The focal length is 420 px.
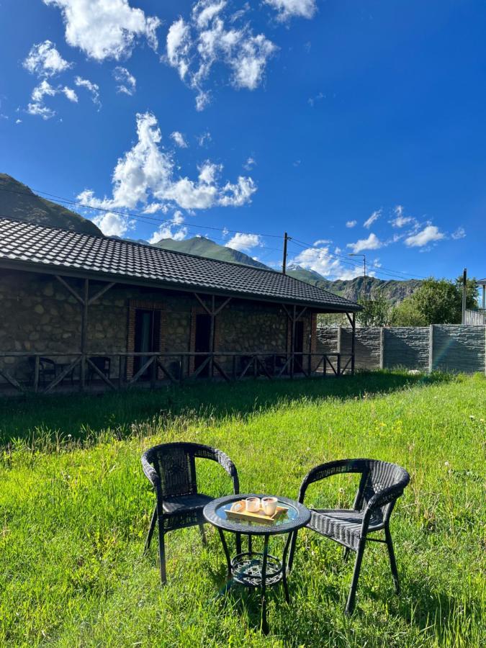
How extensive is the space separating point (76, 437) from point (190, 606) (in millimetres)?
3790

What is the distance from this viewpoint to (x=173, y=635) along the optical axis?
7.13ft

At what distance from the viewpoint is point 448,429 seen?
21.3 ft

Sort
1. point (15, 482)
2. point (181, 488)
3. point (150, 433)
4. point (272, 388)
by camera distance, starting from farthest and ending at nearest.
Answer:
point (272, 388)
point (150, 433)
point (15, 482)
point (181, 488)

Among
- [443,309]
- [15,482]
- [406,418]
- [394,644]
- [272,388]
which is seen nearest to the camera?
[394,644]

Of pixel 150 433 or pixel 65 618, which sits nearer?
pixel 65 618

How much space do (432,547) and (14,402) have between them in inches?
291

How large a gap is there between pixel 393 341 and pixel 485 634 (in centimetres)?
1667

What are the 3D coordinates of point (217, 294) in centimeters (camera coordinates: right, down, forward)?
(-70, -83, 1160)

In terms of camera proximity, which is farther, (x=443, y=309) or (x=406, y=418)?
(x=443, y=309)

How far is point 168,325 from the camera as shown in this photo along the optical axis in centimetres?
1268

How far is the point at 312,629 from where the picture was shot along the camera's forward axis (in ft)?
7.54

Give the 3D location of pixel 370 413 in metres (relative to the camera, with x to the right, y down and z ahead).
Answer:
(2.34, 1.64, 7.64)

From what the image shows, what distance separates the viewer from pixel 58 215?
235 ft

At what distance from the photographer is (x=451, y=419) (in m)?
7.12

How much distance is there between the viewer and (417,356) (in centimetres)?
1717

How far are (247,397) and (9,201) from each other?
65632mm

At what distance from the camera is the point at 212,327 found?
39.1 feet

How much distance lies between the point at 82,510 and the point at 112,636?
1.54m

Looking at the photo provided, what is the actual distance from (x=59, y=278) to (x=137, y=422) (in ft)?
12.6

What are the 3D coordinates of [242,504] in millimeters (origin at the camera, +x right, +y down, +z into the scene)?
(-4, 1092, 2523)

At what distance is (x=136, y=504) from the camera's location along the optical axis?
371 centimetres

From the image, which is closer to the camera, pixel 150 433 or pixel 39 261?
pixel 150 433
